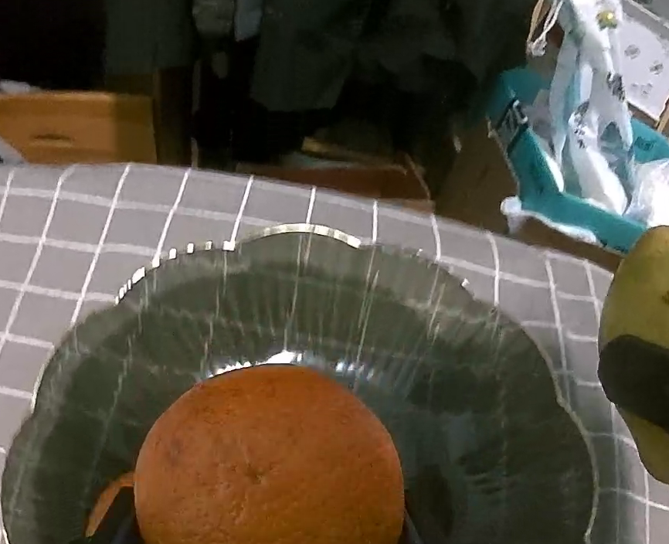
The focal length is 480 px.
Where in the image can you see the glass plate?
[500,408]

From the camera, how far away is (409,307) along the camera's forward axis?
0.765 ft

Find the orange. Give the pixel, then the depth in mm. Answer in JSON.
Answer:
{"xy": [269, 493], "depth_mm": 81}

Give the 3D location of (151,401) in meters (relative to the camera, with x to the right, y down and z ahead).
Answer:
(-0.088, 0.061, 0.209)

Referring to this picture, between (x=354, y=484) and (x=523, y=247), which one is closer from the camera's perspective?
(x=354, y=484)

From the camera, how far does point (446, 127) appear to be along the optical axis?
2.219 ft

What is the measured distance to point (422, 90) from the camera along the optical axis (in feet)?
1.811

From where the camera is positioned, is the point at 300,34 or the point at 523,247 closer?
the point at 523,247

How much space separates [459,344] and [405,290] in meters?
0.037

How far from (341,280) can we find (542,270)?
14.5 centimetres

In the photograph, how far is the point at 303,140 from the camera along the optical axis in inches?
30.27

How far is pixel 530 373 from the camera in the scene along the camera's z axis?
203 mm

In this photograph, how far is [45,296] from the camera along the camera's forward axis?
0.236 metres

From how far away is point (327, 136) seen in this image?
0.799 metres

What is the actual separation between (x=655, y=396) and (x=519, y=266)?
8.05 inches

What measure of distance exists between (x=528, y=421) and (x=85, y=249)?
10.12 inches

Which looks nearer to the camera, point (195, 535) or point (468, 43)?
point (195, 535)

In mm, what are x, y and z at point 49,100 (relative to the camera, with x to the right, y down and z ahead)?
(-422, -292, 612)

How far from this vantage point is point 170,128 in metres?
0.694
